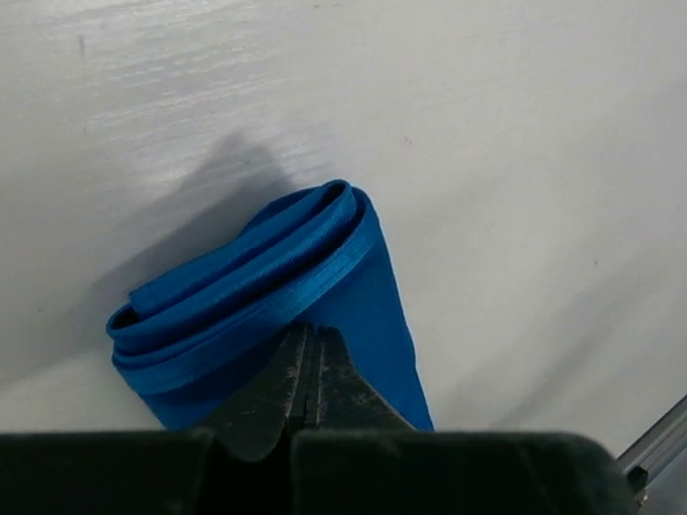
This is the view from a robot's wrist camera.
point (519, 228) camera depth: 24.7 centimetres
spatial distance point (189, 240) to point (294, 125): 4.6 centimetres
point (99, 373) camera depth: 14.9 centimetres
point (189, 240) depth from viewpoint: 15.2 centimetres
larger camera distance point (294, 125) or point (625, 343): point (625, 343)
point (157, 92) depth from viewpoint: 13.3 centimetres
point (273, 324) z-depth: 13.7 centimetres
